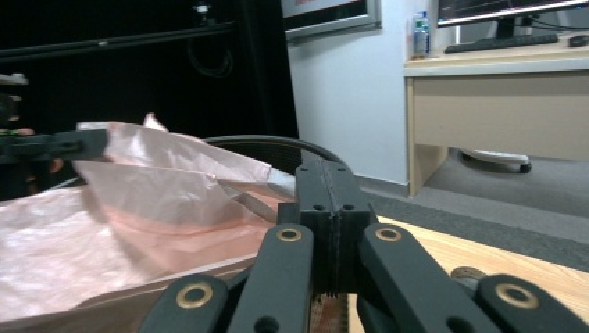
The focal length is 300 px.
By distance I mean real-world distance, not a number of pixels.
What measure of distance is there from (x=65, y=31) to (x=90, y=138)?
1.21 meters

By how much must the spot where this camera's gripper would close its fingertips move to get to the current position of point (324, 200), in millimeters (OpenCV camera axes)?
(0, 2, -24)

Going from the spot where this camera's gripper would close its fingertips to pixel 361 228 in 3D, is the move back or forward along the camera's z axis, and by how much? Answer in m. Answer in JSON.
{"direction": "back", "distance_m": 0.030}

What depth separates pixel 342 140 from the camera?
1851 mm

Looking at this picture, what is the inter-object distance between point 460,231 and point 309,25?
4.263ft

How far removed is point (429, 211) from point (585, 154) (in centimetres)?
64.6

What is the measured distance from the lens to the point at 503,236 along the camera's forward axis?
1308mm

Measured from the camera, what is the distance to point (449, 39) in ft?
5.99

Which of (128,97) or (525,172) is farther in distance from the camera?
(525,172)

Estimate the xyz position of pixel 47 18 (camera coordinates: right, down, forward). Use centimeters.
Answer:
(-88.6, -53.8, 108.3)

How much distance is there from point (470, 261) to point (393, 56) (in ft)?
4.04

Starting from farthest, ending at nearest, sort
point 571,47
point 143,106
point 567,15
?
1. point 567,15
2. point 143,106
3. point 571,47

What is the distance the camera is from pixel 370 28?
146.1cm

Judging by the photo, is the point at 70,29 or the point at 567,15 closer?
the point at 70,29

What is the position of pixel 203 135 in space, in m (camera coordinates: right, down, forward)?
(-0.487, -0.174, 1.639)

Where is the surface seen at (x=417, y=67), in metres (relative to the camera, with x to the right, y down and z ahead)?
(0.583, -0.469, 1.408)

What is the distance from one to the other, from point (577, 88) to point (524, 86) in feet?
0.50

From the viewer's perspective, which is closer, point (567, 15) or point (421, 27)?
point (421, 27)

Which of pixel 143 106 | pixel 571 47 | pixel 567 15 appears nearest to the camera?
pixel 571 47

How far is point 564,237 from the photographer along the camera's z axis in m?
1.24

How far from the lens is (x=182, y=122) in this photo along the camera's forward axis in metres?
1.54

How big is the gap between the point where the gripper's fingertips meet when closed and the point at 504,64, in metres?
1.41

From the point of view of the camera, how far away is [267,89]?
168.8cm

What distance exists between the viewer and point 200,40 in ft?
5.06

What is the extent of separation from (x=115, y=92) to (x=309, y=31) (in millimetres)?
1017

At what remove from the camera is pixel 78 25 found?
114.9cm

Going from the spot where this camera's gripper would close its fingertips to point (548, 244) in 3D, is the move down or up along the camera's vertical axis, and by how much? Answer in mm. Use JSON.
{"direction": "down", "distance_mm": 310}
